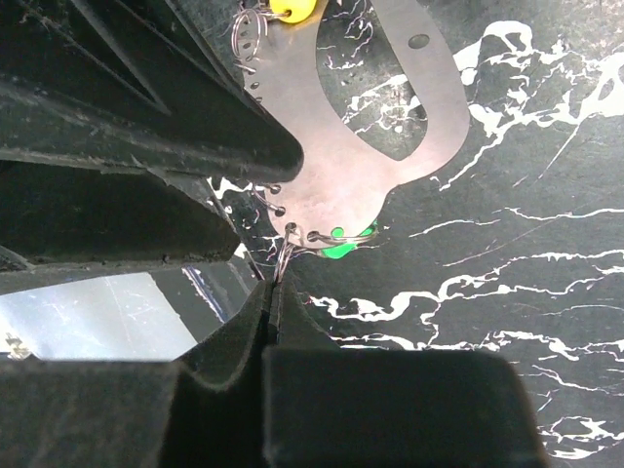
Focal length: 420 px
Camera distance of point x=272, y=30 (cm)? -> 23.1cm
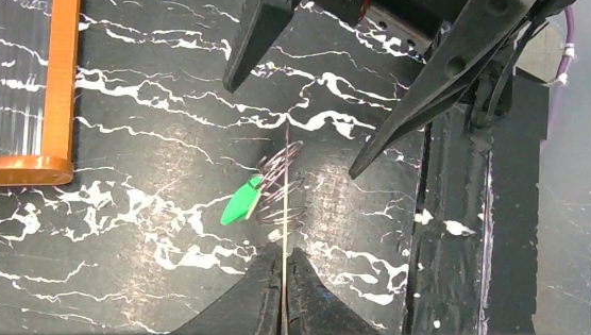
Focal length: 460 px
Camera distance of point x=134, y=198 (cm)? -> 37.7cm
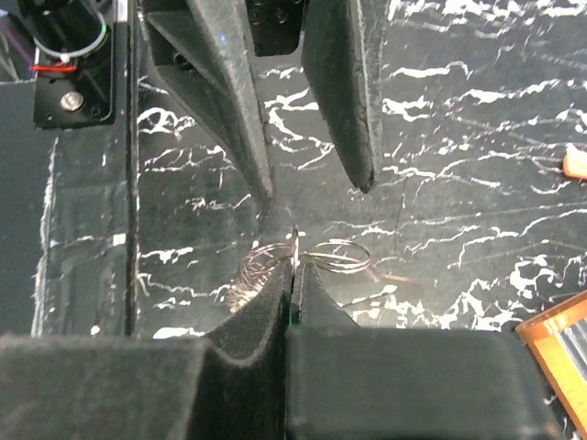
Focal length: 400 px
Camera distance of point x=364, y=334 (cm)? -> 3.3cm
